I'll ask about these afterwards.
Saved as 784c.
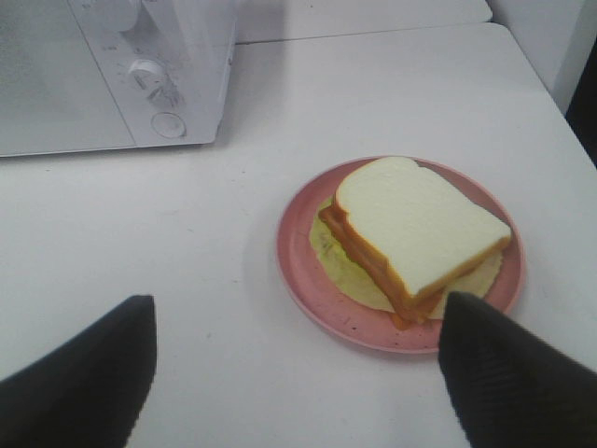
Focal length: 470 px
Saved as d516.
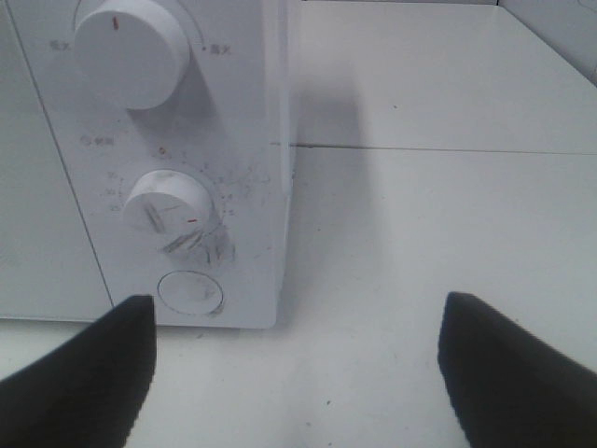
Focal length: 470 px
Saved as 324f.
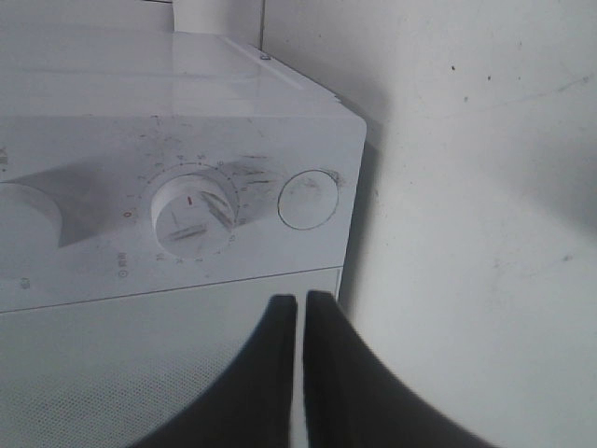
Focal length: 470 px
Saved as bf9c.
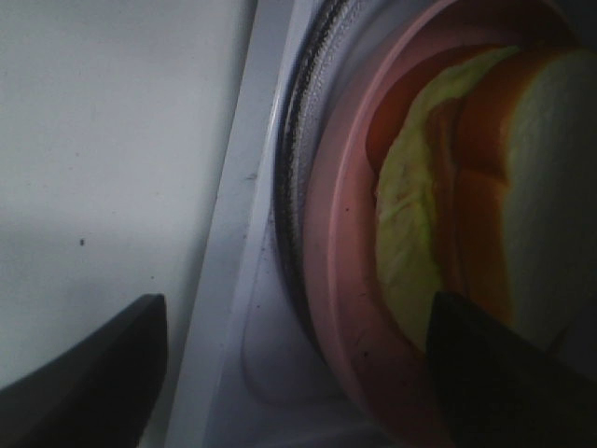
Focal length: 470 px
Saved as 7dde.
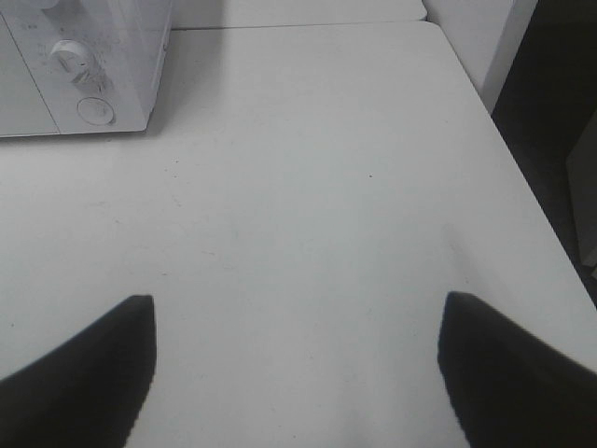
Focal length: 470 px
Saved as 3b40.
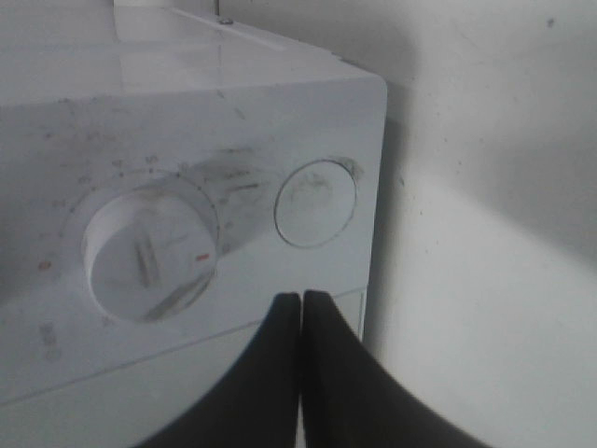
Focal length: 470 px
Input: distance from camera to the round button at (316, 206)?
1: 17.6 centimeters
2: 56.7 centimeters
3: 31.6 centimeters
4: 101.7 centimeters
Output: 1
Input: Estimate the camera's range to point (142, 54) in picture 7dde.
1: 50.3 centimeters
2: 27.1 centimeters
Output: 1
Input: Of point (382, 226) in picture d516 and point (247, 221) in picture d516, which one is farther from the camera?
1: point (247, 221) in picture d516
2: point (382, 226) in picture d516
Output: 2
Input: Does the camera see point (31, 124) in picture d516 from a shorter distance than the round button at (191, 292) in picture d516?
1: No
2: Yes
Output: 2
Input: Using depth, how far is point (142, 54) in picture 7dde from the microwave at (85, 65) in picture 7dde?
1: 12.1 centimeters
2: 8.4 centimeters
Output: 2
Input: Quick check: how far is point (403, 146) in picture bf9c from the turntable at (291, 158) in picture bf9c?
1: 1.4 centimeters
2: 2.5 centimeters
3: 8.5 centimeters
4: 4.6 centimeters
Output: 4
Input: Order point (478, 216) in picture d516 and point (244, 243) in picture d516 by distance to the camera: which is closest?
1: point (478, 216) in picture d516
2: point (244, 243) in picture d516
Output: 2
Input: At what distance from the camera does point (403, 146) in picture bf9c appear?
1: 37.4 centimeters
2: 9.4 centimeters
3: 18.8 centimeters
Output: 3
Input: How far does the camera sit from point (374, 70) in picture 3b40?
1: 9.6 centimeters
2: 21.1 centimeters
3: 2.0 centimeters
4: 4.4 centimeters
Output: 2
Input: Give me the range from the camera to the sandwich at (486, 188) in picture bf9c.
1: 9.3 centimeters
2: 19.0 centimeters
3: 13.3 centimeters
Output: 2
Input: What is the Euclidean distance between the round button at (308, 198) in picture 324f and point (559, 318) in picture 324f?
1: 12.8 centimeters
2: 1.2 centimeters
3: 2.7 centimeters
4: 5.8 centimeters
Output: 1
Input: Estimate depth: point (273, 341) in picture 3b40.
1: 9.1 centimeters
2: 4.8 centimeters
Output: 1
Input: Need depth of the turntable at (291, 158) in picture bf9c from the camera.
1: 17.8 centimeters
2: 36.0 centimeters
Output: 1
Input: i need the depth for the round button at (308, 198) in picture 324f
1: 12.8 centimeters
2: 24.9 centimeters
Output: 2
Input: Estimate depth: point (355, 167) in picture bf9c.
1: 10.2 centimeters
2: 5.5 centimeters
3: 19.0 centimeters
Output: 3
